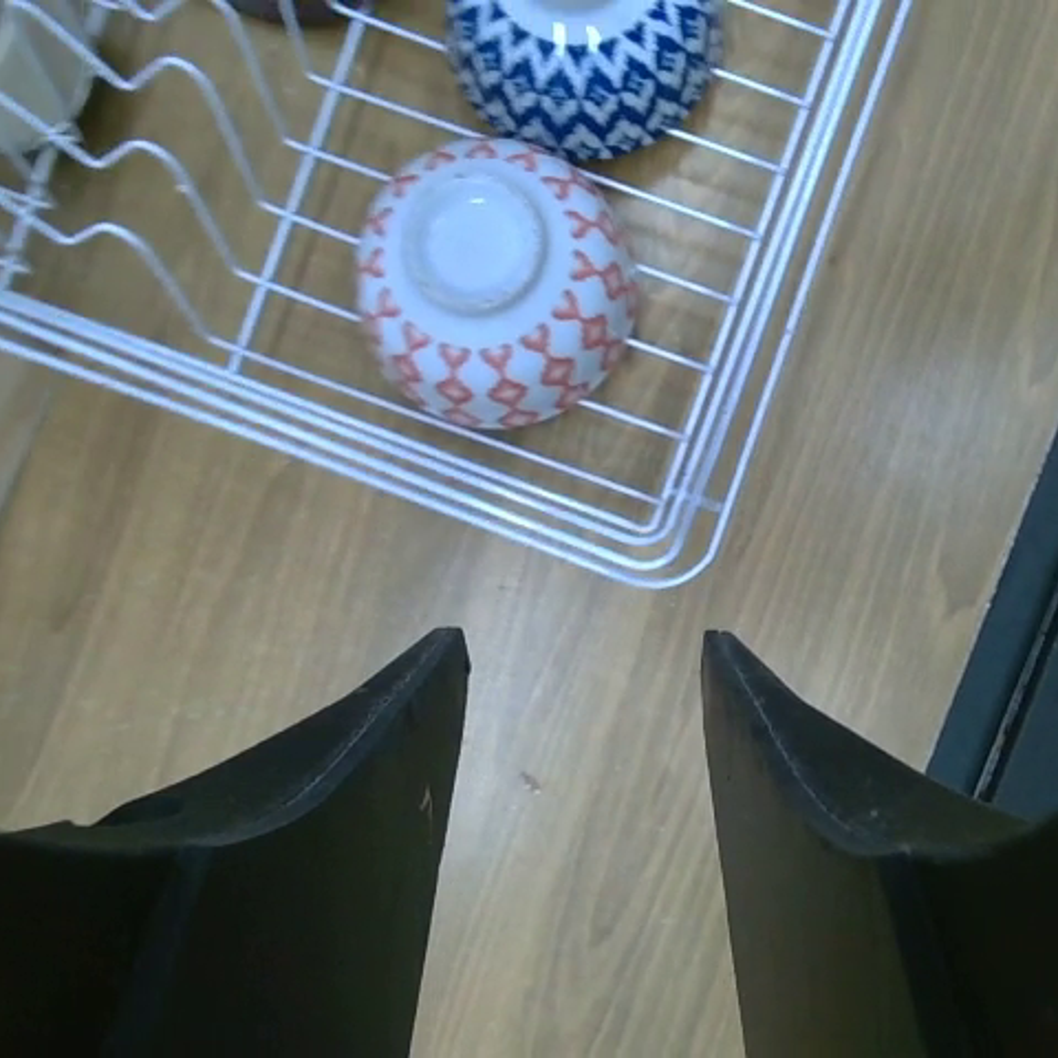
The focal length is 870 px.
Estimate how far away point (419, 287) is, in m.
0.31
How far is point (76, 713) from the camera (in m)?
0.40
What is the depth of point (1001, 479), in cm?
38.0
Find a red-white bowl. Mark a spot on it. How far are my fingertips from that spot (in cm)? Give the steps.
Where the fingertips would meet: pixel (581, 648), depth ~ 14.9 cm
Red-white bowl: pixel (497, 281), depth ~ 30.2 cm
Forward = object depth - fingertip depth = 30.2 - 14.9 = 15.3 cm
Right of the fingertips ~ -3.6 cm
Down from the fingertips ~ -10.9 cm
Straight-line distance = sqrt(forward**2 + right**2 + down**2) = sqrt(15.3**2 + (-3.6)**2 + (-10.9)**2) = 19.1 cm
